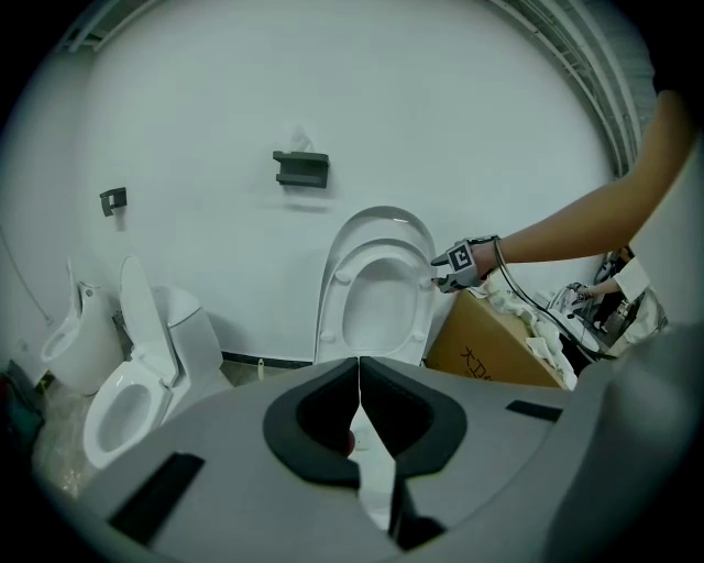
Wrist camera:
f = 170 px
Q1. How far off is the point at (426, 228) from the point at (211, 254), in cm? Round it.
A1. It's about 84 cm.

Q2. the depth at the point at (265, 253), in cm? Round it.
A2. Maybe 62 cm.

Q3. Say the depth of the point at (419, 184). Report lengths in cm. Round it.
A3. Approximately 55 cm.

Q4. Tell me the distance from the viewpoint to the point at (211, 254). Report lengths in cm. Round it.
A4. The point at (211, 254) sits about 58 cm away.

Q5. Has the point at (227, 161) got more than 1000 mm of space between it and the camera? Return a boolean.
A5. False

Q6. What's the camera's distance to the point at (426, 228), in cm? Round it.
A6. Around 46 cm.

